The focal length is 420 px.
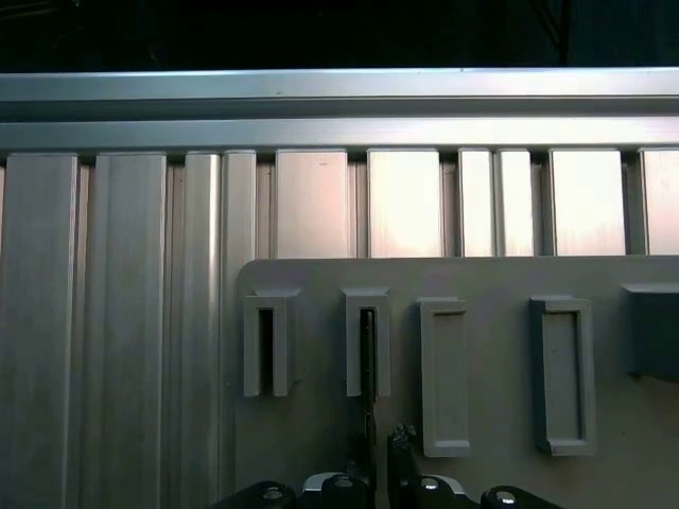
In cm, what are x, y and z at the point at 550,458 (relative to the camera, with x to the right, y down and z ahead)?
(8.6, 8.0, 16.9)

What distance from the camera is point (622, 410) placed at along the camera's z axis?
0.170 metres

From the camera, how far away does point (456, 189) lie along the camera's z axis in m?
0.184

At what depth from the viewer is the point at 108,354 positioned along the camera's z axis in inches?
6.94

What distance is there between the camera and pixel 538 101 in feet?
0.600

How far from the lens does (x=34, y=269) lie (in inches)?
7.01

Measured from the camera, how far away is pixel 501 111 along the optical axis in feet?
0.601

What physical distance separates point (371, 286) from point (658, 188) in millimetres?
133

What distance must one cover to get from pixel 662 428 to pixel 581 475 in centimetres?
3.8

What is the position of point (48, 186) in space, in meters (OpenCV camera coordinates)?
(-0.126, -0.032, 0.181)

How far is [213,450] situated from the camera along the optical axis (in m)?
0.174

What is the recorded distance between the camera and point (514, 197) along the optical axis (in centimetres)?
18.1

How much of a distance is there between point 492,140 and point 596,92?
5.1cm

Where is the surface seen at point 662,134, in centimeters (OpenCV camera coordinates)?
(14.3, -5.6, 18.3)

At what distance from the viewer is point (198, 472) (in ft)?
0.571

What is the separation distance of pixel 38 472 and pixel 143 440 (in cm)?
4.5

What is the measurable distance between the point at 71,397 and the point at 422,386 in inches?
5.73

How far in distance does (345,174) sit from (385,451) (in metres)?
0.115
